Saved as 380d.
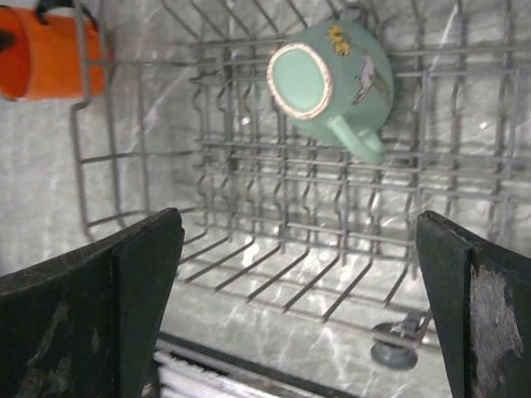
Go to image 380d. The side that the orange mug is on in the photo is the left.
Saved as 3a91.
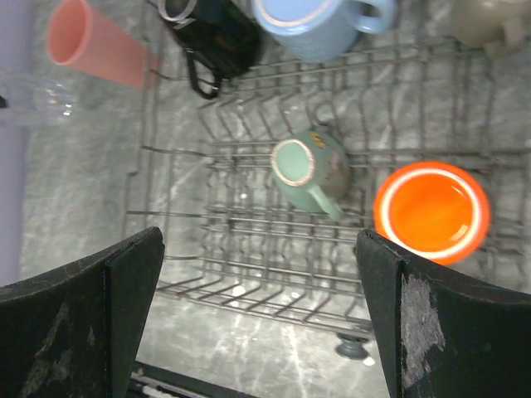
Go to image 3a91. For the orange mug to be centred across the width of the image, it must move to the left.
